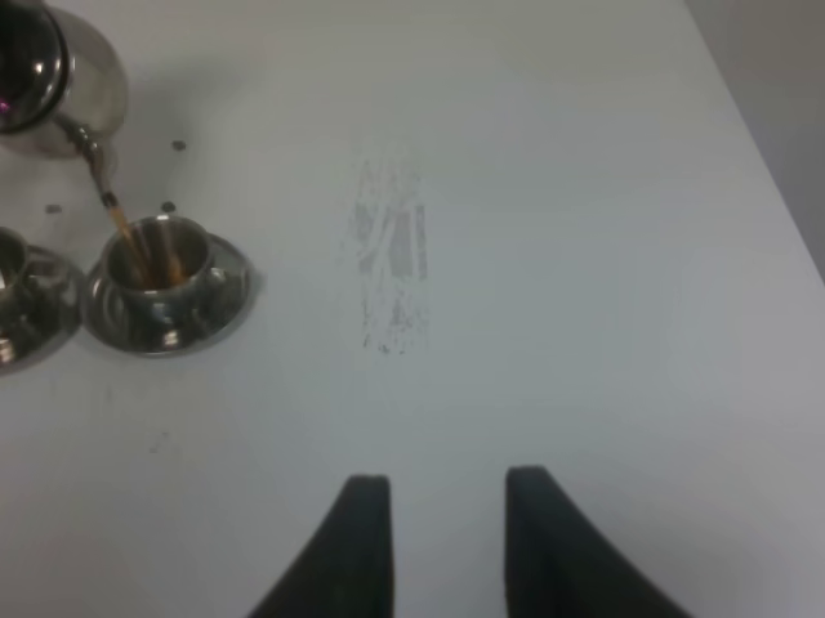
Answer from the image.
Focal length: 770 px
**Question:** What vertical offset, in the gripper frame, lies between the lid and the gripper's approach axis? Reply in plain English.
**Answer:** The up/down move of the end effector in its own frame that lines it up with the lid is 55 mm up.

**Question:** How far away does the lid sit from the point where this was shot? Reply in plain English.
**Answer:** The depth at the lid is 365 mm.

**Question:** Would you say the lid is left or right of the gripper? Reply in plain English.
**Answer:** To center on the lid, the arm must translate left.

